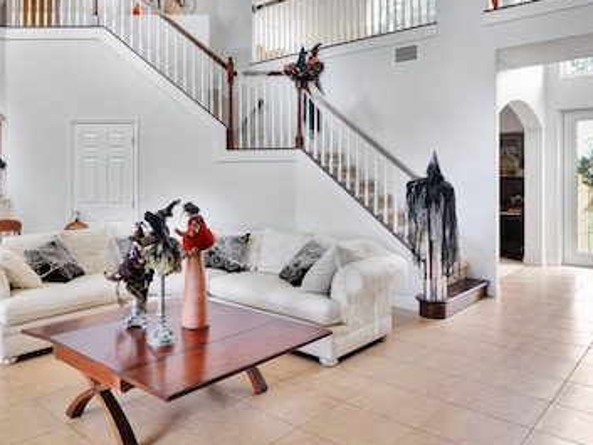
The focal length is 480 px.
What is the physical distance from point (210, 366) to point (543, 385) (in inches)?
99.0

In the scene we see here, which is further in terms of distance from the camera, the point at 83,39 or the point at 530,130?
the point at 530,130

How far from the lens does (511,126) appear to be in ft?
31.2

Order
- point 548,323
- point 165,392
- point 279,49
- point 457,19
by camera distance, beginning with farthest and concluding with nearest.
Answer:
point 279,49, point 457,19, point 548,323, point 165,392

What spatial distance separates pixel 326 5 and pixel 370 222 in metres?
3.83

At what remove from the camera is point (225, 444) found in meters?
2.63

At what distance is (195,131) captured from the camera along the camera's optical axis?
6510 mm

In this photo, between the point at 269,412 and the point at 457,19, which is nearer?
the point at 269,412

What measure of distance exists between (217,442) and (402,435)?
3.37 feet

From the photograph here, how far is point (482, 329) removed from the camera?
16.5ft

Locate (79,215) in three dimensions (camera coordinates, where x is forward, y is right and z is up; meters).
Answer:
(6.28, -3.02, 0.09)

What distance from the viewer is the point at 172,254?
2.82m

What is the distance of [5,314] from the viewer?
340 centimetres

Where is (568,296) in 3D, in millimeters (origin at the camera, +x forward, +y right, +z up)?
(6573, 3208, -879)

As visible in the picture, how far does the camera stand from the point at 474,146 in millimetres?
6521

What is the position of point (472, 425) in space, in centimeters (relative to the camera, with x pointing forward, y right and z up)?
(305, 98, -117)

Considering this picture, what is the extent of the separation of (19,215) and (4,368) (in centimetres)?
326

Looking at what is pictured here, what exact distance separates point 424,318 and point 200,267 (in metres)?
3.12

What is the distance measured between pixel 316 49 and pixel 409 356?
4832 mm

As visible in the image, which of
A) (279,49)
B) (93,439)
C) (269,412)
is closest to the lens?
(93,439)

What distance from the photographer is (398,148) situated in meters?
7.17

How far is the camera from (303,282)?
4254 millimetres
